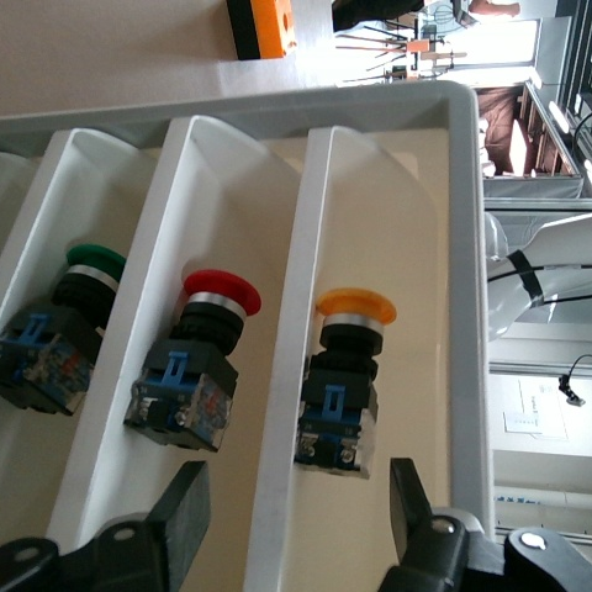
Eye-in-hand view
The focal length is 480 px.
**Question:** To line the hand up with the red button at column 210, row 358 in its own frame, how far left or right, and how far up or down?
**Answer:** Left: 40mm / up: 36mm.

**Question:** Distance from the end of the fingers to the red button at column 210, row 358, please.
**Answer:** About 65mm.

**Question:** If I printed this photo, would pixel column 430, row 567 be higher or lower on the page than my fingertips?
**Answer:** Lower.

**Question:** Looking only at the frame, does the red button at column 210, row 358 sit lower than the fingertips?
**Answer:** No.

